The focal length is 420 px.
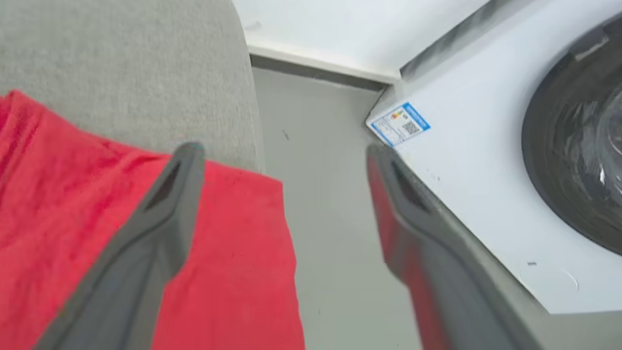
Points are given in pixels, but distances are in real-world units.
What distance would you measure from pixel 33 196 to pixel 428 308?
18.4 centimetres

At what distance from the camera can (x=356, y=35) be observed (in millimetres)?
713

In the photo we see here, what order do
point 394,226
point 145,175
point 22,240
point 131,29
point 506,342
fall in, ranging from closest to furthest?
point 506,342
point 394,226
point 22,240
point 145,175
point 131,29

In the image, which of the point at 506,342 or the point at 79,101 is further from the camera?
the point at 79,101

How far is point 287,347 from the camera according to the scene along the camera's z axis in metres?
0.234

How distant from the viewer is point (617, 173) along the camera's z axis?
64.1 centimetres

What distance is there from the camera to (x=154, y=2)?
0.314 m

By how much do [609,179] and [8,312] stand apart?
2.444 feet

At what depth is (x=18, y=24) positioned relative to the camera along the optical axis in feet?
0.783

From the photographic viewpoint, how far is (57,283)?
0.180m

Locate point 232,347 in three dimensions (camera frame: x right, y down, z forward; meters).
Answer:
(-0.041, 0.087, 0.219)

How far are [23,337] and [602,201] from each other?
75.2 centimetres

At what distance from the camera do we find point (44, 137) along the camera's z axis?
19.1cm

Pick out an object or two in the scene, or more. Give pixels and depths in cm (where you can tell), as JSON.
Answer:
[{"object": "garment", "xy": [18, 253], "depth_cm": 17.2}, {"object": "white washing machine", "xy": [583, 110]}]

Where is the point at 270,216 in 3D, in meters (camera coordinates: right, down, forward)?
(-0.026, 0.025, 0.267)

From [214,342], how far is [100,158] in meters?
0.113

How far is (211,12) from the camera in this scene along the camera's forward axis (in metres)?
0.353

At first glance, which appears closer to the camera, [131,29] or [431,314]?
[431,314]
